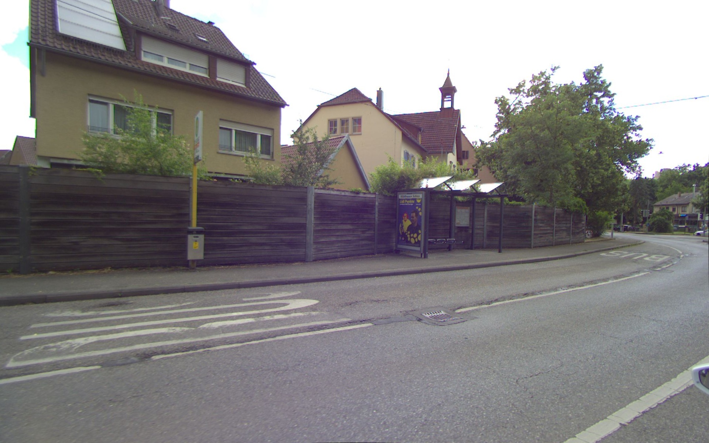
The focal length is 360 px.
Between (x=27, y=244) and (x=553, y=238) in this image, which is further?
(x=553, y=238)

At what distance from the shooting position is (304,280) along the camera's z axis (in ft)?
26.4

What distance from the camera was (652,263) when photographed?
13.6 meters

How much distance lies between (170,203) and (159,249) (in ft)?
3.44

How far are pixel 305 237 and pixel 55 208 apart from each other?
18.2 feet

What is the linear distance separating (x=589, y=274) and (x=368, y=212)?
689cm

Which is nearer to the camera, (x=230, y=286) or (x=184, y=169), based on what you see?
(x=230, y=286)

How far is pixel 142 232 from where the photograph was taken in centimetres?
817

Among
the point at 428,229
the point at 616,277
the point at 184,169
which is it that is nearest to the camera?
the point at 184,169

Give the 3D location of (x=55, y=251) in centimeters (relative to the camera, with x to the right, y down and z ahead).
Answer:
(-617, 55, 743)

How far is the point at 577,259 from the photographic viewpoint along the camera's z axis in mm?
13715

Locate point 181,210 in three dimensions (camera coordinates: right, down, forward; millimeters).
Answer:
(-4141, -312, 8592)

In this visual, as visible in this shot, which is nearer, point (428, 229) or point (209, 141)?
point (428, 229)

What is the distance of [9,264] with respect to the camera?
708 centimetres

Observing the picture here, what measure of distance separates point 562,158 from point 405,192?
37.2 ft

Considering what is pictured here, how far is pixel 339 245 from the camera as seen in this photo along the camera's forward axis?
11.4m

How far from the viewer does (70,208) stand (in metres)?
7.48

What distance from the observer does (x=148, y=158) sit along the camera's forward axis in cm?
888

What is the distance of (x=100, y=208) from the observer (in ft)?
25.4

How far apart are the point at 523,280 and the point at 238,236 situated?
7308 millimetres

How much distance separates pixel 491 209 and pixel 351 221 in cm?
807

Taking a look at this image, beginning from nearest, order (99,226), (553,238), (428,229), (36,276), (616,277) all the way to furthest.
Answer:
(36,276)
(99,226)
(616,277)
(428,229)
(553,238)

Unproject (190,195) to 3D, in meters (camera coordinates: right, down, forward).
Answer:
(-3.86, -0.65, 8.41)
